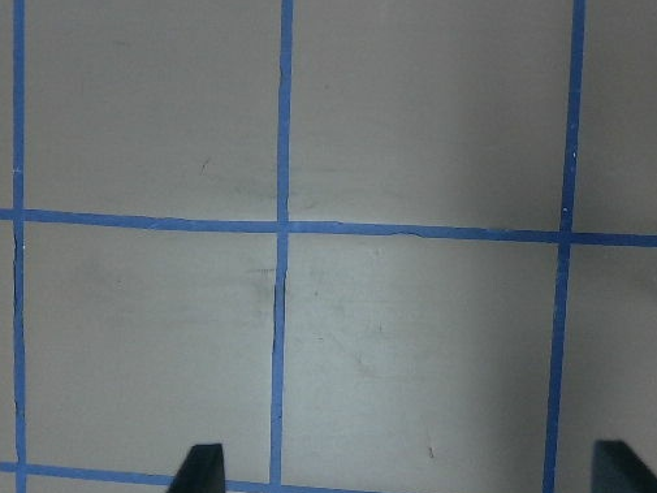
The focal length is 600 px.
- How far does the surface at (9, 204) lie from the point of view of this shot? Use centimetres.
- The estimated depth of the surface at (9, 204) from the camera is 55.9 cm.
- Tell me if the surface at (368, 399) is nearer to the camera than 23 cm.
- no
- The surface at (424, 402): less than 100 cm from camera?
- yes
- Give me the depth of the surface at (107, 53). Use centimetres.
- In camera coordinates, the surface at (107, 53) has a depth of 53.4 cm.
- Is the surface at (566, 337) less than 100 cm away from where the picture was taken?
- yes
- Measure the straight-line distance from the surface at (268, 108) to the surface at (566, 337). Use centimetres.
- Straight-line distance, the surface at (268, 108) to the surface at (566, 337): 32.2 cm.
